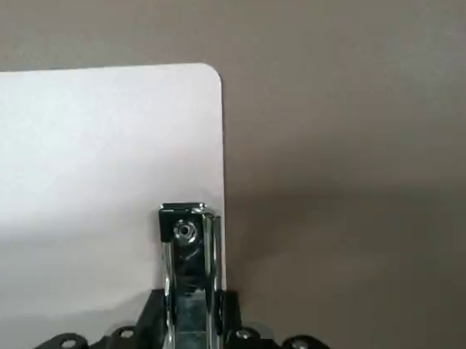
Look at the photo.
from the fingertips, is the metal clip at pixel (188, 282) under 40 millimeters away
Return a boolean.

True

